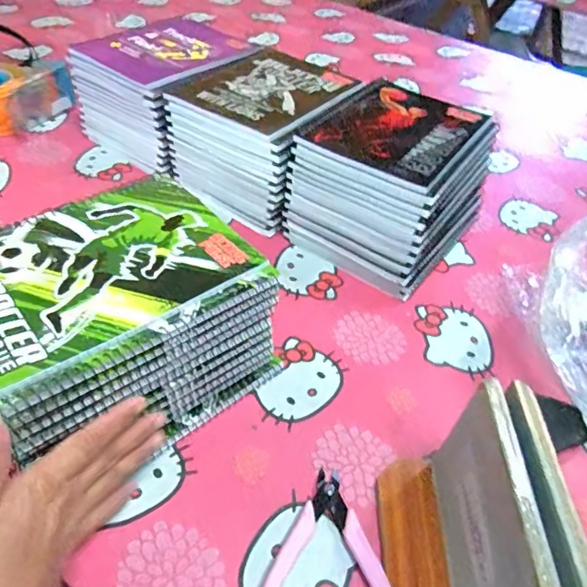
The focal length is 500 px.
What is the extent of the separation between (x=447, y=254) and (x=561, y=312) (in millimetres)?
178

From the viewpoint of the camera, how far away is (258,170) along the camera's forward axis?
535 millimetres

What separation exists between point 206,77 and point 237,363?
380mm

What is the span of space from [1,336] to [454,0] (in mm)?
2311

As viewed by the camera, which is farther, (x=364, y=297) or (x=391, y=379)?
(x=364, y=297)

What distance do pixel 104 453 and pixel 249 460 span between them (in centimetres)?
11.3

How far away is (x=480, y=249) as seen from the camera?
59.9 centimetres

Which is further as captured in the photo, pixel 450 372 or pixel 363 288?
pixel 363 288

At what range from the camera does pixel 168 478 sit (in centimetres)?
37.0

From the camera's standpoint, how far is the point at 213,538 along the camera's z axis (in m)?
0.346

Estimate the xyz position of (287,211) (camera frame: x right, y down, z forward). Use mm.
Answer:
(-6, -90, 554)

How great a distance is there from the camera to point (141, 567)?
32.8 centimetres

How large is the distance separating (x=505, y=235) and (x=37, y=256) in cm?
52.0

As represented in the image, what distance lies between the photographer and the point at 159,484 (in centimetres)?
36.7

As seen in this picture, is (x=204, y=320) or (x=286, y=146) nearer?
(x=204, y=320)

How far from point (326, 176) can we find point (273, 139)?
66mm

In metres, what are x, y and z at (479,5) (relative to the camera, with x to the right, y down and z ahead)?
(0.745, -1.155, 2.020)

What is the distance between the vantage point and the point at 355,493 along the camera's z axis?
0.374m

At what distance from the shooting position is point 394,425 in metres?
0.416

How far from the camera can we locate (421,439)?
0.408 m

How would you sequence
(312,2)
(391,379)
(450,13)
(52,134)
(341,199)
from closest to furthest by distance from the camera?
(391,379), (341,199), (52,134), (312,2), (450,13)

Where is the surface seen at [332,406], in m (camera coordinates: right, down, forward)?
(0.032, 0.095, 0.423)

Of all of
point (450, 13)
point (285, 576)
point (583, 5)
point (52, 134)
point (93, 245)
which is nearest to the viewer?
point (285, 576)
